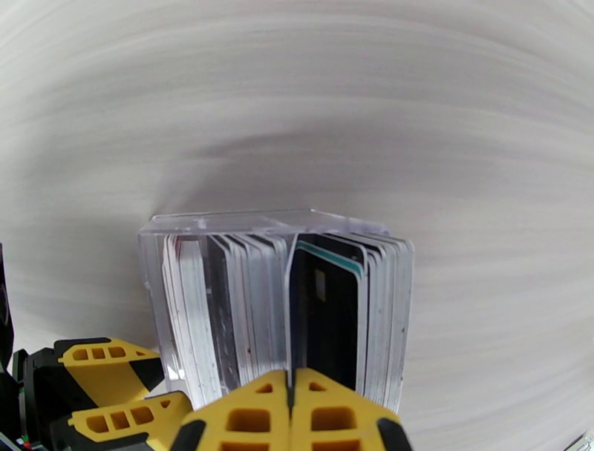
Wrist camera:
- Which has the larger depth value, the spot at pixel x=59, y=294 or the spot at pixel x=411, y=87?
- The spot at pixel x=59, y=294
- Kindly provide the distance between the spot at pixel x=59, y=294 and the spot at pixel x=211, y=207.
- 14.5 cm
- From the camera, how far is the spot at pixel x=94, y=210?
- 16.7 cm
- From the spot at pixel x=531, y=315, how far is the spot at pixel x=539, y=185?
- 9.2 cm
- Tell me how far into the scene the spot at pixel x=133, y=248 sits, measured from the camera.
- 16.8 cm
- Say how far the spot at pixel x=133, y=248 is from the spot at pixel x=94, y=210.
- 3.8 cm
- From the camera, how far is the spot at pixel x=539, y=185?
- 15.4 cm
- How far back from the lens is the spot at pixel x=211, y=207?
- 16.4 cm
